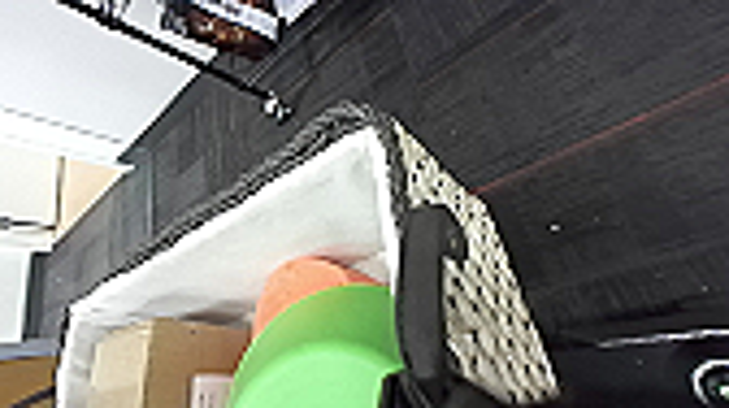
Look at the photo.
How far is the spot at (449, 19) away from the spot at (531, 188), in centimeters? Close to 50.0 cm.
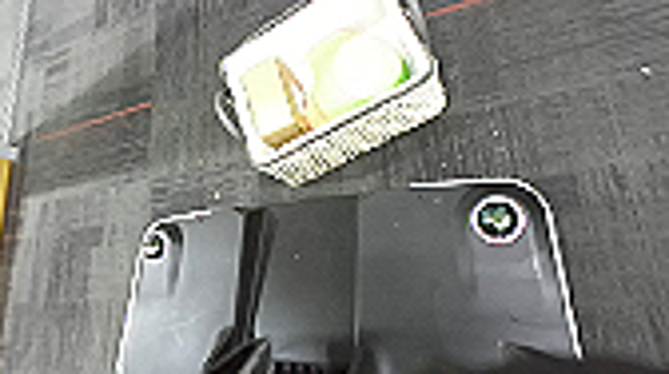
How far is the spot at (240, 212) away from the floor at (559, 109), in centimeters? Close to 60.6 cm.
